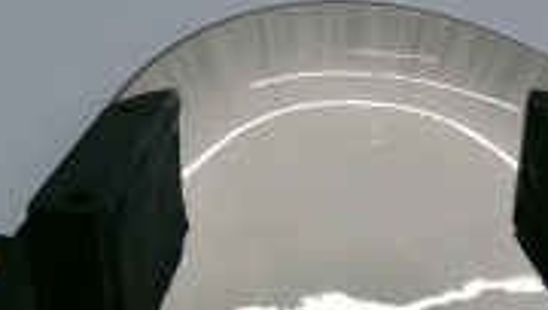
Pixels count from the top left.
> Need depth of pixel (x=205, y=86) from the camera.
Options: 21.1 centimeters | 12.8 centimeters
21.1 centimeters
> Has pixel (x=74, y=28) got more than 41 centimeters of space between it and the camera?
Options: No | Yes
No
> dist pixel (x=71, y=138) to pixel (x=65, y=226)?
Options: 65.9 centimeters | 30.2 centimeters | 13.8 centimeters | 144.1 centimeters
13.8 centimeters
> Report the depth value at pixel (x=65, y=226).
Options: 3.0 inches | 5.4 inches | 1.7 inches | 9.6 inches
3.0 inches
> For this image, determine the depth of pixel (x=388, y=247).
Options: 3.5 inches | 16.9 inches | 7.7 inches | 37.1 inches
7.7 inches
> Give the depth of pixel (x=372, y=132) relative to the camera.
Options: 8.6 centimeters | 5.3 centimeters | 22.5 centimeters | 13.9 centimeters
22.5 centimeters
